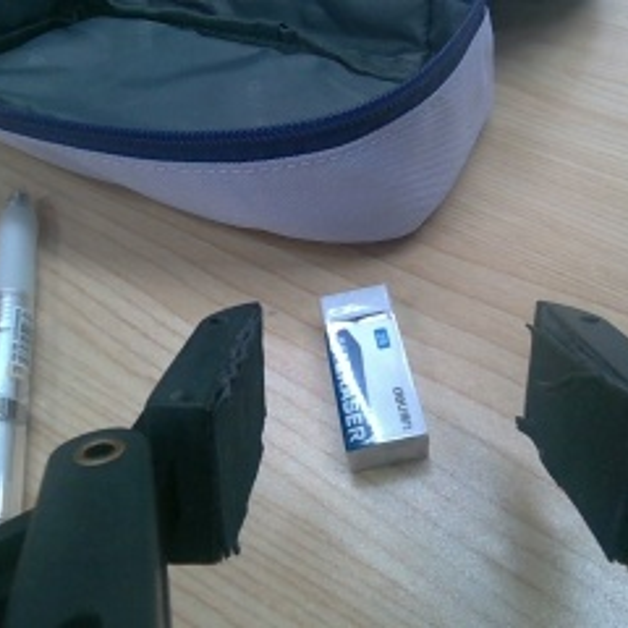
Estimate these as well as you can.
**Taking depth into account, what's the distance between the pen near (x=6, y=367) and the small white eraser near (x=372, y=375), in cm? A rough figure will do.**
around 9 centimeters

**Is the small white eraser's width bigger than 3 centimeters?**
no

